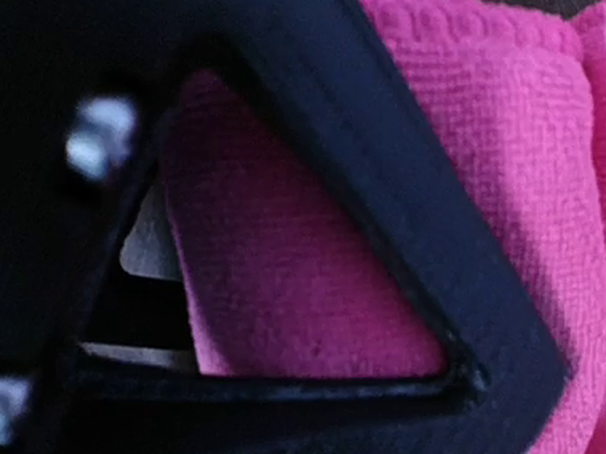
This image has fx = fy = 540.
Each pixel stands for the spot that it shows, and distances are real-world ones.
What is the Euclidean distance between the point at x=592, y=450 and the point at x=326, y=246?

Somewhere around 2.6 inches.

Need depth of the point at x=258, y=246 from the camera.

That's 2.3 inches.

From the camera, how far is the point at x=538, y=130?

That's 2.5 inches.

